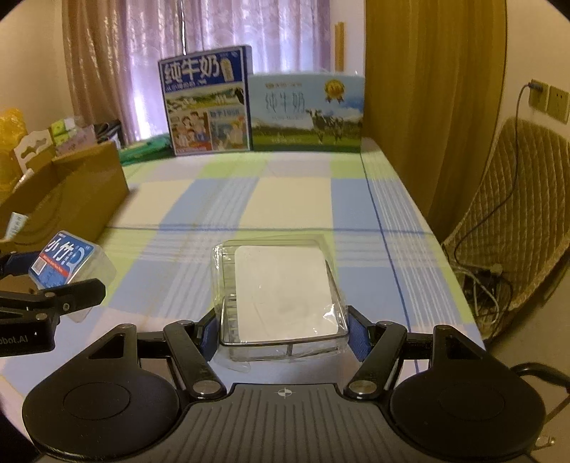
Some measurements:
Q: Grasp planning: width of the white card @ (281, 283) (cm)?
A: 4.7 cm
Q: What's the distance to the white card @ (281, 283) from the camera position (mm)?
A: 130 mm
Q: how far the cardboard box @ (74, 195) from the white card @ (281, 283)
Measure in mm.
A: 409 mm
